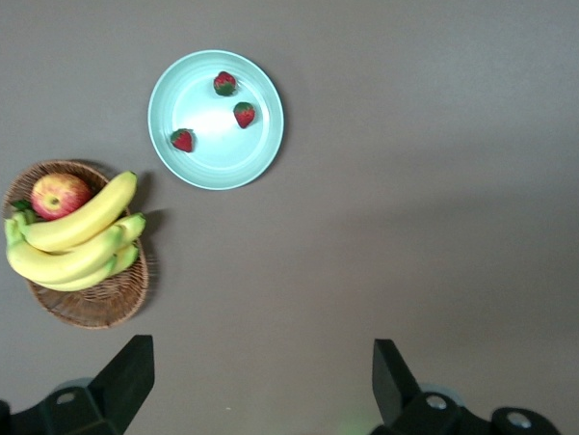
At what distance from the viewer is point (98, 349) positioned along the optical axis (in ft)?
2.150

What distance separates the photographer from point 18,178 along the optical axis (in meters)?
0.553

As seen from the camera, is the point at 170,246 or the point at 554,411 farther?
the point at 554,411

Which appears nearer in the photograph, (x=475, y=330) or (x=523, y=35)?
(x=523, y=35)

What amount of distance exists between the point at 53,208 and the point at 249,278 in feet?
1.004

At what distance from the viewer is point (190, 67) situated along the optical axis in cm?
53.6

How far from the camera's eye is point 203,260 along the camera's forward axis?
614mm

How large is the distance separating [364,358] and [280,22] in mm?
554

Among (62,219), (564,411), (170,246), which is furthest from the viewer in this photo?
(564,411)

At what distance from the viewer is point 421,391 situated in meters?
0.115

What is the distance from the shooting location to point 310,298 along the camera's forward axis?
624mm

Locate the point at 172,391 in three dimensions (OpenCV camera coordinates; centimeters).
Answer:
(-21.1, 31.4, 67.0)

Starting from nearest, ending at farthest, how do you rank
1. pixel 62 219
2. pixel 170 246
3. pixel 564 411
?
pixel 62 219
pixel 170 246
pixel 564 411

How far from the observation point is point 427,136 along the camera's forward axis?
1.847 feet

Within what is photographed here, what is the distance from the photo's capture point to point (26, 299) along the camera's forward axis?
63.7 cm

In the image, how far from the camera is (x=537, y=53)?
0.535 metres

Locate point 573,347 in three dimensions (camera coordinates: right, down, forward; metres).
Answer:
(0.484, 0.222, 0.634)

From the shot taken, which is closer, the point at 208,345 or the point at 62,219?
the point at 62,219

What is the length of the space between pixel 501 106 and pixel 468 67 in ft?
0.250

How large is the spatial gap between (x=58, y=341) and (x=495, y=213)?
772 mm

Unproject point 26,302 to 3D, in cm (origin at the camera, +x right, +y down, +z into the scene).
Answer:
(-45.6, 14.7, 63.8)

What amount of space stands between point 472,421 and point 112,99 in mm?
605

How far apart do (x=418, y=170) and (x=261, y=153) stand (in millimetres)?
242
